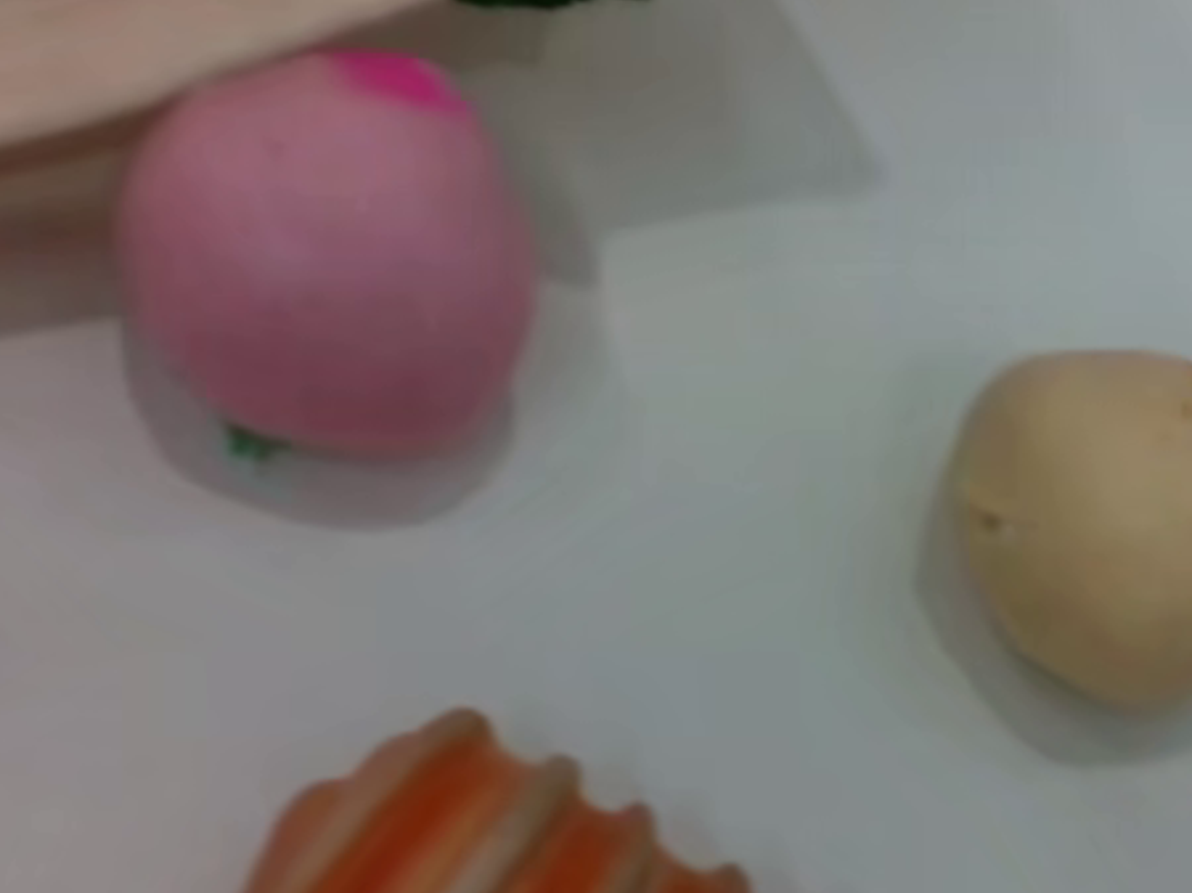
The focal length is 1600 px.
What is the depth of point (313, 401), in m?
0.23
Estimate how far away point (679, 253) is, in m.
0.30
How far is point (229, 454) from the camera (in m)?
0.26
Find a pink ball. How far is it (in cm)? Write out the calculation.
Location: (321, 221)
Edge pixels: (120, 254), (531, 254)
Apparent size = 531 - 120 = 411 px
Physical size: about 5.8 cm
Distance from the camera = focal length * physical size / apparent size = 1600 * 5.8 / 411 = 22.6 cm
